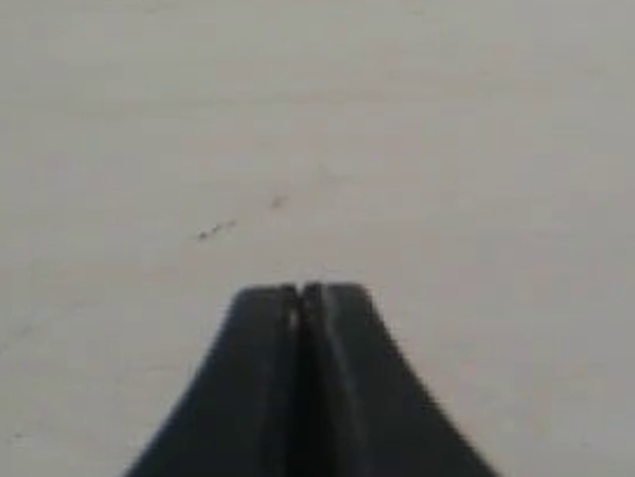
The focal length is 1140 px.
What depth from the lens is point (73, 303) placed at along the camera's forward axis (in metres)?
0.366

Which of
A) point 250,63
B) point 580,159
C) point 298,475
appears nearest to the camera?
point 298,475

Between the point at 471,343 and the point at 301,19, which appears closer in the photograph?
the point at 471,343

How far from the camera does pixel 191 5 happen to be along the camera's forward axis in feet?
1.607

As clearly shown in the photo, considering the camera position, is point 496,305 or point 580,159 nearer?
point 496,305

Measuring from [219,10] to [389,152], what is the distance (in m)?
0.119

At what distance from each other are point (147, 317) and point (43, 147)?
9.6cm

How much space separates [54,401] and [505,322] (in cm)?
13.6

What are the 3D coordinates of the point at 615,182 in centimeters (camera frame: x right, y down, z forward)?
(10.3, -2.0, 40.3)

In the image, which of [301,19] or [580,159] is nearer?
[580,159]

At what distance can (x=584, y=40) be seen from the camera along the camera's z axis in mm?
466

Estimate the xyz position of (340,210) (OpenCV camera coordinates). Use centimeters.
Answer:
(0.8, -1.0, 39.4)

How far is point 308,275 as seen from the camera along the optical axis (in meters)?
0.372

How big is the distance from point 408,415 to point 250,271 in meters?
0.285

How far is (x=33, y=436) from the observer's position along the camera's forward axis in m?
0.331

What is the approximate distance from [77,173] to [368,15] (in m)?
0.148

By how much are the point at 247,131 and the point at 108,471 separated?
0.148 meters

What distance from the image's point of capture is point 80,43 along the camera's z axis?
1.545 ft

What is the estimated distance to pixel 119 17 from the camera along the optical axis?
1.585 feet

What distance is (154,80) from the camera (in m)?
0.451

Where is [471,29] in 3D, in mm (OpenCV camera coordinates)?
(64, -87, 472)

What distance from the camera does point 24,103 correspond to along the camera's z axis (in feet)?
1.447

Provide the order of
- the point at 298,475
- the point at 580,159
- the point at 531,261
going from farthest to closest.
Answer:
the point at 580,159 → the point at 531,261 → the point at 298,475
